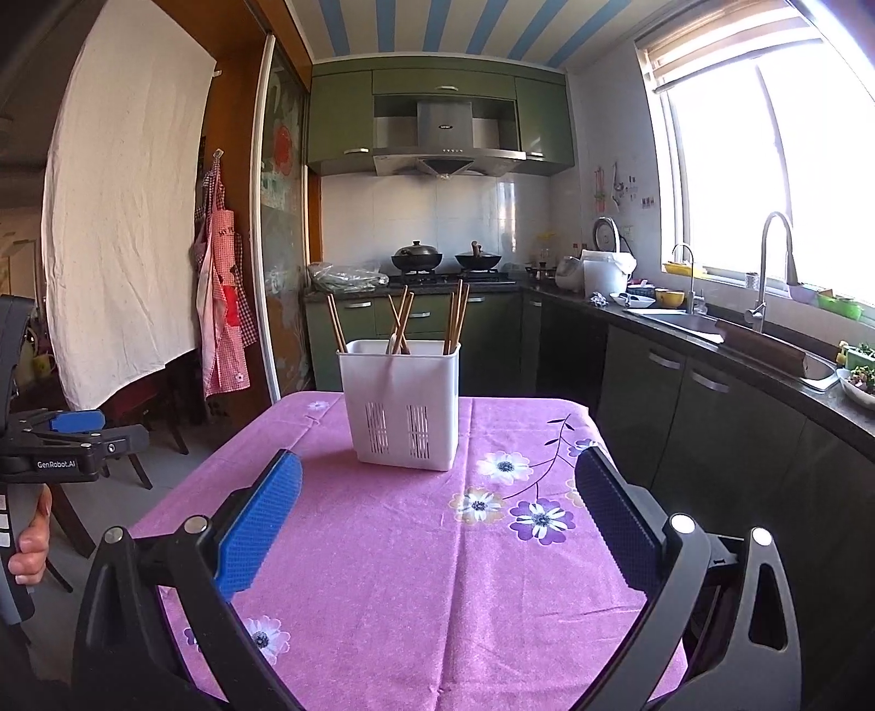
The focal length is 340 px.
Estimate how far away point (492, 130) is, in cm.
211.5
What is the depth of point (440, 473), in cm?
42.2
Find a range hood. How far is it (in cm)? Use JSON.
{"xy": [444, 149], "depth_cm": 175.3}
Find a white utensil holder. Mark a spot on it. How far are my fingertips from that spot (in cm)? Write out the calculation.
Where the fingertips would meet: at (437, 454), depth ≈ 12.9 cm
White utensil holder: at (402, 401), depth ≈ 39.9 cm
Forward = object depth − fingertip depth = 39.9 − 12.9 = 27.0 cm
Right of the fingertips ≈ -3.9 cm
Down from the fingertips ≈ 1.1 cm
Straight-line distance = √(forward² + right² + down²) = √(27.0² + (-3.9)² + 1.1²) = 27.3 cm
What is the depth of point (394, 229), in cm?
228.6
